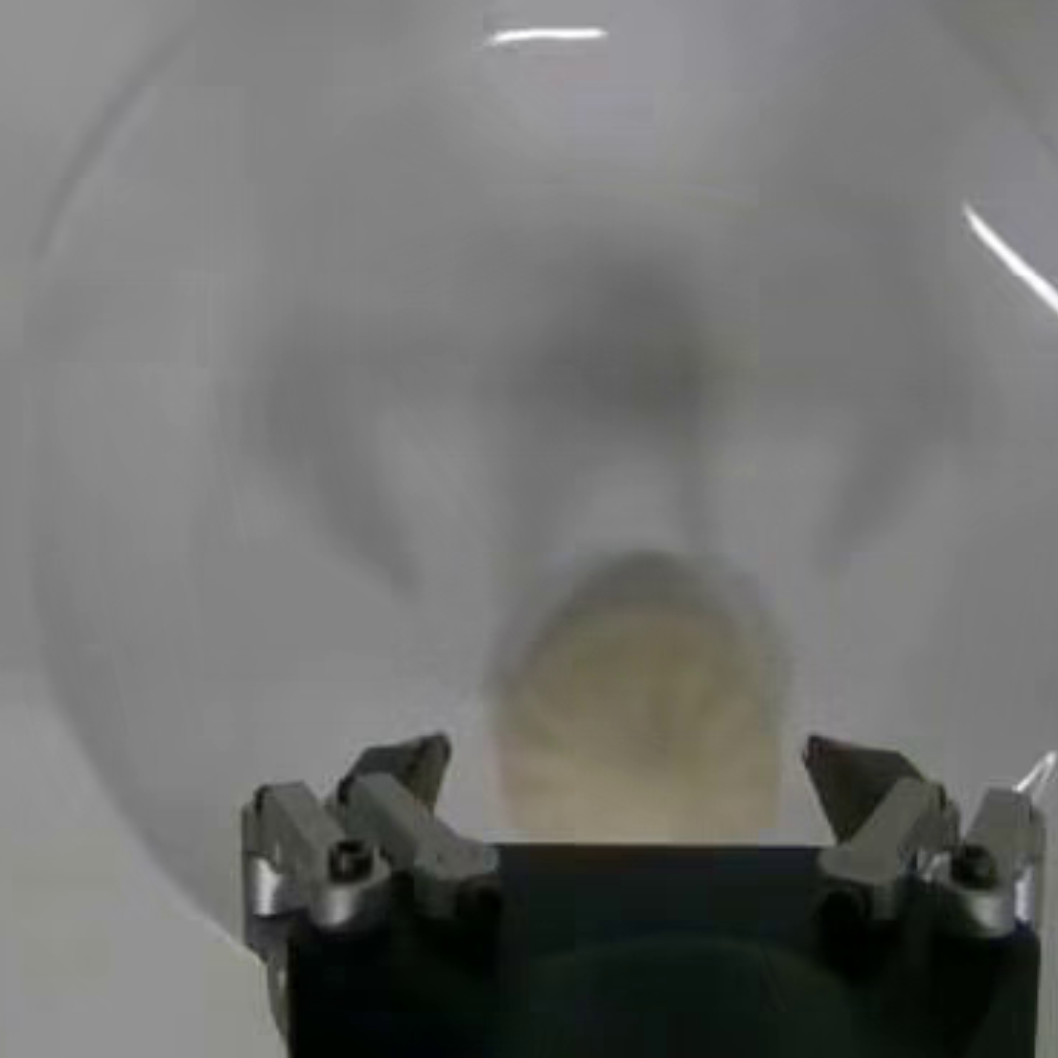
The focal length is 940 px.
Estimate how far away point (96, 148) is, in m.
0.261
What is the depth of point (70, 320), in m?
0.246
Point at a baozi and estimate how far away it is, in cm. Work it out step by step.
Pixel: (648, 691)
Endpoints: (493, 697), (783, 697)
Apparent size = 783 - 493 = 290 px
Physical size ≈ 9.0 cm
Distance from the camera = focal length · physical size / apparent size = 940 · 9.0 / 290 = 29.2 cm
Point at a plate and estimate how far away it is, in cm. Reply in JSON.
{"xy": [288, 375], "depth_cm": 26.7}
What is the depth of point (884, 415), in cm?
29.2
